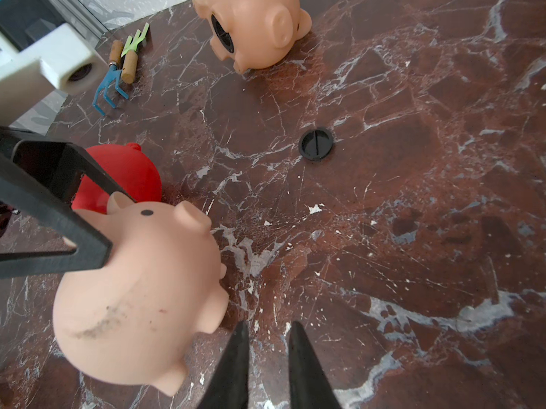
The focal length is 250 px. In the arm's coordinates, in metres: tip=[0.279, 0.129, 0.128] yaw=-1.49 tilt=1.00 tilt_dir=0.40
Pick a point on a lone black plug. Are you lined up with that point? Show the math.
Lone black plug: at (315, 144)
Spot straight below the gripper: (334, 327)
Gap right in the picture ~ 0.000 m
Gap up in the picture ~ 0.158 m
Picture right, in the arm's axes = (cos(yaw), sin(yaw)) = (cos(-1.49), sin(-1.49)) = (0.081, -0.997)
Picture up, in the arm's axes = (-sin(yaw), cos(yaw)) = (0.997, 0.081)
Move = gap right * picture right + gap up * picture up = 0.000 * (0.081, -0.997) + 0.158 * (0.997, 0.081) = (0.158, 0.013) m
New position = tip + move = (0.279, 0.129) + (0.158, 0.013) = (0.437, 0.142) m
Distance to move = sqrt(0.158**2 + 0.013**2) = 0.159 m
Lined up (within 0.02 m)? 0.159 >= 0.02, so no
